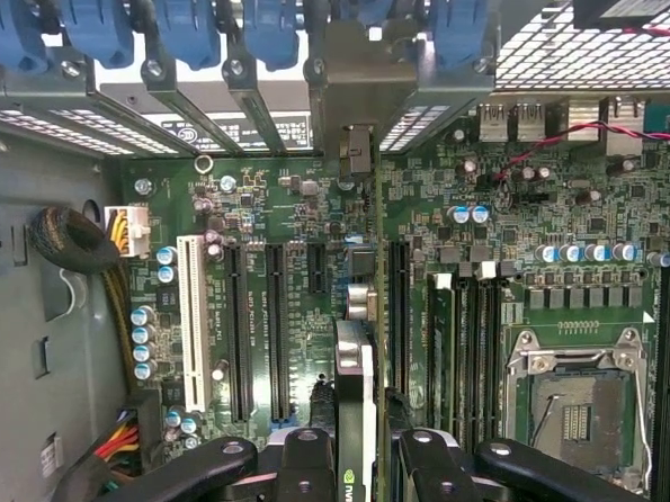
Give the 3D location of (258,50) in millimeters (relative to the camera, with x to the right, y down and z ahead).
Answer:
(-17, -46, 101)

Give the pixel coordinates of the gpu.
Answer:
(356, 366)

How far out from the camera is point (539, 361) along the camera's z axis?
0.741 feet

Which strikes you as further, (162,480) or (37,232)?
(37,232)

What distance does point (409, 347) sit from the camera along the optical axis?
22.7 cm

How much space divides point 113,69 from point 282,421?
0.577 feet

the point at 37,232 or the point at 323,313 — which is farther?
the point at 323,313

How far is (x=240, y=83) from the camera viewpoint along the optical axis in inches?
4.44

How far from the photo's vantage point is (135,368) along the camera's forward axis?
215 millimetres

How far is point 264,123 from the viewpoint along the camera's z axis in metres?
0.152

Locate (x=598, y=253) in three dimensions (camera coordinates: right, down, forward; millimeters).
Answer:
(132, 1, 220)

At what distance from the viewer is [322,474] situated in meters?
0.087

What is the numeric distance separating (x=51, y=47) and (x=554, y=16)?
0.128m

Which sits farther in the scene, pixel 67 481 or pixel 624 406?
pixel 624 406

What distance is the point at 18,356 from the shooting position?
0.495 ft

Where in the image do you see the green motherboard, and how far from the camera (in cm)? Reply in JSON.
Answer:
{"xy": [502, 225], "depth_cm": 22.6}

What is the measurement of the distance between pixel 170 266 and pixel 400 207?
0.384 feet

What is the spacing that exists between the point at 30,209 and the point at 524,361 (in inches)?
9.16

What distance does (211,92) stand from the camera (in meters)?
0.120
